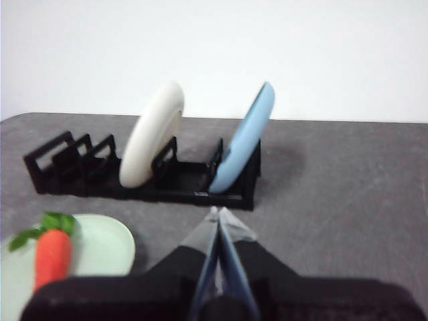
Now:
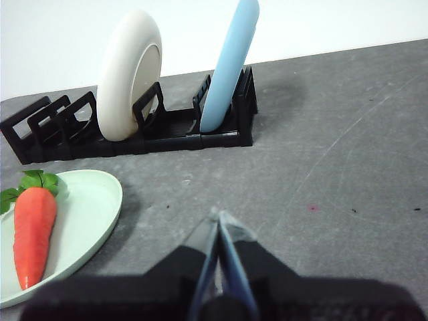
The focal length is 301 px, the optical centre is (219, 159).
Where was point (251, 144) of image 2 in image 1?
[251, 209]
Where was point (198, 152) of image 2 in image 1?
[203, 209]
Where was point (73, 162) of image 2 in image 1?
[87, 200]
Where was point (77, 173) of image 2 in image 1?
[92, 218]
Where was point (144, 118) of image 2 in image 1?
[159, 168]
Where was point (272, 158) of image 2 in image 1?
[270, 228]
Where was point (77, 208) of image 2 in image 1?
[89, 253]
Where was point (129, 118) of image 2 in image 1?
[147, 171]
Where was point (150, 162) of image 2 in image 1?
[159, 212]
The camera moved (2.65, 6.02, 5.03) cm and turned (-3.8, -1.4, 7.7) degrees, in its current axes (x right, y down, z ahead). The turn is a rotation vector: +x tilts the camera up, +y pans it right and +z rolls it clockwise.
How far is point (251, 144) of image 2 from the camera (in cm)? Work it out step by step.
Match in image 1: (251, 209)
Lens distortion: small
With the camera's turn undone = (251, 209) rotated by (3.8, 1.4, -7.7) degrees = (263, 184)
Shift in y = 184 - 144 = 40 px
Pixels from centre = 184 - 159 = 25 px
Depth = (focal length * move down - pixels from centre * move ahead) / shift = (301 * 6.02 - 25 * 5.03) / 40 = (1812.02 - 125.75) / 40 = 1686.27 / 40 = 42.2 cm
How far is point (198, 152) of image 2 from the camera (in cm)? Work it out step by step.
Match in image 1: (203, 209)
Lens distortion: small
With the camera's turn undone = (203, 209) rotated by (3.8, 1.4, -7.7) degrees = (216, 190)
Shift in y = 190 - 152 = 38 px
Pixels from centre = 190 - 159 = 31 px
Depth = (focal length * move down - pixels from centre * move ahead) / shift = (301 * 6.02 - 31 * 5.03) / 38 = (1812.02 - 155.93) / 38 = 1656.09 / 38 = 43.6 cm
